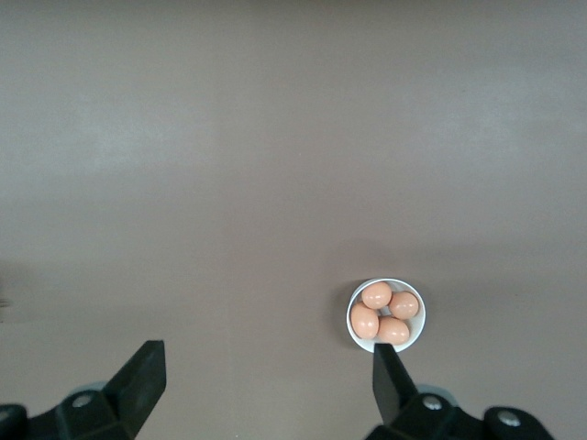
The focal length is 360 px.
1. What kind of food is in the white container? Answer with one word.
Eggs
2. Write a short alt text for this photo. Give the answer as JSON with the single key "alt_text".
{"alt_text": "Overhead view of brown eggs in a small white bowl on a plain greyish surface, with black gripper fingers at the bottom edge"}
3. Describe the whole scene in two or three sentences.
A small white bowl holding four brown eggs sits on a plain, smooth greyish-beige surface. Two black gripper fingers reach in from the bottom edge of the photo, one on the left and one on the right near the bowl. The rest of the surface is mostly empty, with soft shadows and faint reflections of light.
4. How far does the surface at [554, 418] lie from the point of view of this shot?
60.1cm
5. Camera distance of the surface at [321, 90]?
53.2cm
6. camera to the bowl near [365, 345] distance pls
53.8cm
